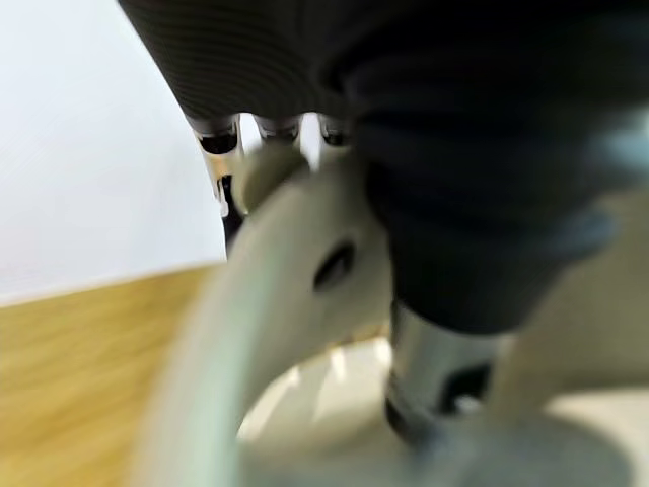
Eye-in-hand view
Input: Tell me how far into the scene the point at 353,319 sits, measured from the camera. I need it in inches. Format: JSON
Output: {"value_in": 4.0}
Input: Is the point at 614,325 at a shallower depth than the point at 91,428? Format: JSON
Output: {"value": true}
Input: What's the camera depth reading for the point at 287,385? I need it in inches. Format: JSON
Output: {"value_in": 4.0}
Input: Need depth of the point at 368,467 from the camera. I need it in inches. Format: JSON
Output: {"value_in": 3.8}
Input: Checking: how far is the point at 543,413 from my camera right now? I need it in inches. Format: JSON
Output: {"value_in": 3.9}
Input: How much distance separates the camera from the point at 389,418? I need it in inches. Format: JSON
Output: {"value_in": 3.8}
